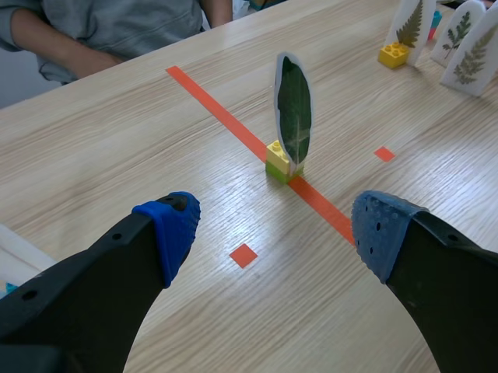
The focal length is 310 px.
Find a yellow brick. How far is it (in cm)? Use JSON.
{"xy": [393, 54], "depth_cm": 47.2}
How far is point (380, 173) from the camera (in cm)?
36.1
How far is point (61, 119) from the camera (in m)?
0.419
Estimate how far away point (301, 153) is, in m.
0.327
